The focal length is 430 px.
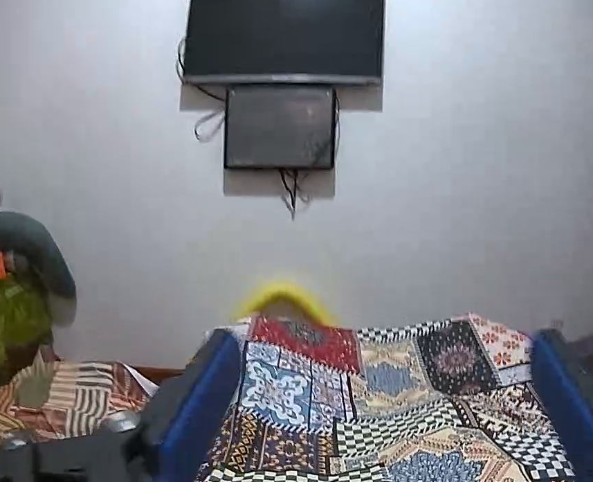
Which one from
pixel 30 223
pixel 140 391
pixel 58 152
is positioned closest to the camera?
pixel 140 391

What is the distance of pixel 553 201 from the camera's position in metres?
1.555

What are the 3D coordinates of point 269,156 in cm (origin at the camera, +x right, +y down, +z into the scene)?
(-9.9, -29.5, 147.8)

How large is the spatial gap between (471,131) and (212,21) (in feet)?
3.533

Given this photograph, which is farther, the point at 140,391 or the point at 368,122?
the point at 368,122

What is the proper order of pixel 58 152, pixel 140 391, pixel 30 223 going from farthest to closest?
pixel 58 152
pixel 30 223
pixel 140 391

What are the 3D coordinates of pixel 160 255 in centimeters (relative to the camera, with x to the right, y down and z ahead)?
(-53.6, 5.8, 161.4)

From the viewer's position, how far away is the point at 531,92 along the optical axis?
147.5 centimetres

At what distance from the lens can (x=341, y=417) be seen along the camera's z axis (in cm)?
70.8

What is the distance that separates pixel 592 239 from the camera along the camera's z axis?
1581mm

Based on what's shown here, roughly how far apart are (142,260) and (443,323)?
1.168 m

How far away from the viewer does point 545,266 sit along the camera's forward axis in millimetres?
1607

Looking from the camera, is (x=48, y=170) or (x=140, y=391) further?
(x=48, y=170)

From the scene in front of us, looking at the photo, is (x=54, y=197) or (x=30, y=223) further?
(x=54, y=197)

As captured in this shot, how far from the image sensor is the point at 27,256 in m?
1.397

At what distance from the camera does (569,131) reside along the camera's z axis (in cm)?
149.6

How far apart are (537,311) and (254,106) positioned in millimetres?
1460

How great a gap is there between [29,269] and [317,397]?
1305 mm

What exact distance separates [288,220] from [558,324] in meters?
1.304

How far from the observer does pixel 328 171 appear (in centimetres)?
155.4

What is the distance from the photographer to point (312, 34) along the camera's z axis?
1.394m

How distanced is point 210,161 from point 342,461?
1217 mm

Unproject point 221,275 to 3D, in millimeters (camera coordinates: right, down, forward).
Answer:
(-294, 131, 1627)
